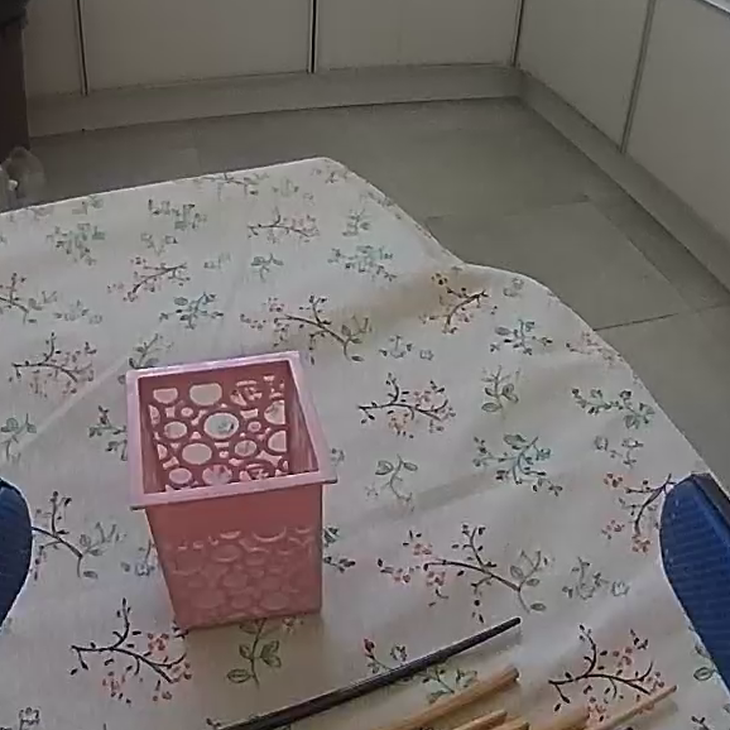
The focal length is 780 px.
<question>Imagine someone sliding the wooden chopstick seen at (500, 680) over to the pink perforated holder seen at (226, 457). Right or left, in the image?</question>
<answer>left</answer>
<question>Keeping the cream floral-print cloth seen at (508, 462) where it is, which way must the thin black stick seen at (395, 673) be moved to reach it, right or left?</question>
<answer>right</answer>
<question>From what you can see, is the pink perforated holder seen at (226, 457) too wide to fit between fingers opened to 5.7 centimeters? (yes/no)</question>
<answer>Yes</answer>
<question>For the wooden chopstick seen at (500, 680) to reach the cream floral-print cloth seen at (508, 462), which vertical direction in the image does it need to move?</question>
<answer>up</answer>
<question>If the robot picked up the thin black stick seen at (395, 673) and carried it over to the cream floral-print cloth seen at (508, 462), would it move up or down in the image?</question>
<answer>up</answer>
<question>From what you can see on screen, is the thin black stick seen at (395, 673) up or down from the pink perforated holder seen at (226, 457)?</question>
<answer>down</answer>
